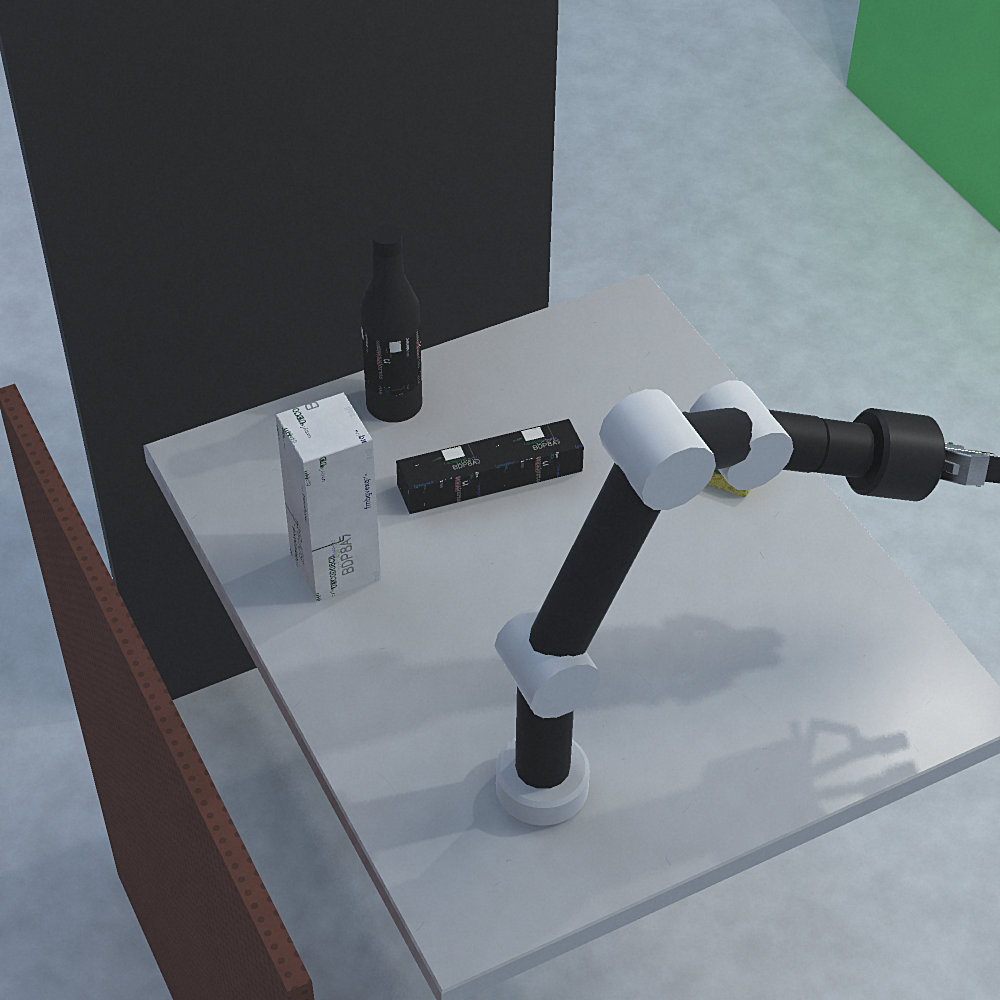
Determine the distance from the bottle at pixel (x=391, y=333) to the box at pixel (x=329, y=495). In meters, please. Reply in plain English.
Measured in 3D, the distance from the bottle at pixel (x=391, y=333) to the box at pixel (x=329, y=495) is 0.24 meters.
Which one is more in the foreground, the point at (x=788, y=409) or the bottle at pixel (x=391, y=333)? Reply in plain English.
From the camera's viewpoint, the closer of the point at (x=788, y=409) and the bottle at pixel (x=391, y=333) is the bottle at pixel (x=391, y=333).
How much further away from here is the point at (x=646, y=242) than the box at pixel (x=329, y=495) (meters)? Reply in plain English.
The distance from the camera to the point at (x=646, y=242) minus the distance to the box at pixel (x=329, y=495) comes out to 1.64 meters.
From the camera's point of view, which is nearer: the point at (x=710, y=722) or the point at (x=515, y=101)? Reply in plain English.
In the depth comparison of the point at (x=710, y=722) and the point at (x=515, y=101), the closer one is the point at (x=710, y=722).
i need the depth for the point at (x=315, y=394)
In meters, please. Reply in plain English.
The point at (x=315, y=394) lies at roughly 2.11 meters from the camera.
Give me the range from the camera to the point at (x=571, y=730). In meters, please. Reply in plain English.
From the viewpoint of this photo, the point at (x=571, y=730) is 1.69 meters away.
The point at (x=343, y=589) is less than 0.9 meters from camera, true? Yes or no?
no
